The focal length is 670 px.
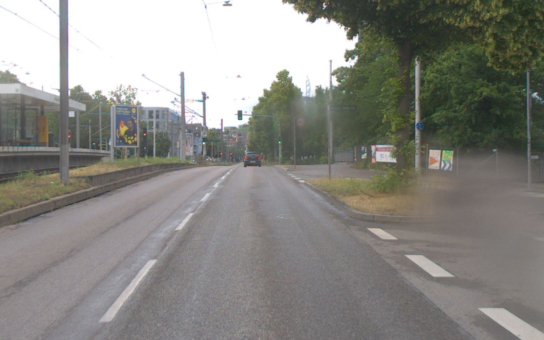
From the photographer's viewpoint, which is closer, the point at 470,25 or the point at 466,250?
the point at 466,250

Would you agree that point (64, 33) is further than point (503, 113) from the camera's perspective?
No

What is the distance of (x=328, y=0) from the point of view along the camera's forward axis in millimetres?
15340

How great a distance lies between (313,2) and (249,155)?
48453mm

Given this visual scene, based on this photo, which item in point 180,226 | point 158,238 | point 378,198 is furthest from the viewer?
point 378,198

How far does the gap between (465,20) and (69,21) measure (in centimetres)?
1125

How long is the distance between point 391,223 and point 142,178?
17.0 metres

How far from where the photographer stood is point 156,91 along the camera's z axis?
55.0 metres

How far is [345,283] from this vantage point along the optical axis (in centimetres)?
729

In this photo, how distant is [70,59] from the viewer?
19.5 metres

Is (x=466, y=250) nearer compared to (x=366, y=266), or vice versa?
(x=366, y=266)

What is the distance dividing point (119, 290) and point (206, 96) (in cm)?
7096

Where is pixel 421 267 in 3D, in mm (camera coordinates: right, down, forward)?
(1818, 1126, 8279)

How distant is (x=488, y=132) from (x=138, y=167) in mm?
18266

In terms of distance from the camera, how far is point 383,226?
1213 cm

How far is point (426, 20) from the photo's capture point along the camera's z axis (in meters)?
15.2

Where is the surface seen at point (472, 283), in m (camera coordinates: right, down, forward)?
(2.15, 1.16, 7.32)

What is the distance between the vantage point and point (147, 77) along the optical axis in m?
55.0

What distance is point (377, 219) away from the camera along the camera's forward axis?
520 inches

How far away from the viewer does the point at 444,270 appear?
315 inches

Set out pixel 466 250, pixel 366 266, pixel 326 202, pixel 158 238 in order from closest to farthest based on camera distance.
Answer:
pixel 366 266 → pixel 466 250 → pixel 158 238 → pixel 326 202

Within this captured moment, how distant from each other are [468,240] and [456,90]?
995 inches

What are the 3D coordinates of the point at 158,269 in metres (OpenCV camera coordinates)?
(-1.34, 1.11, 7.93)
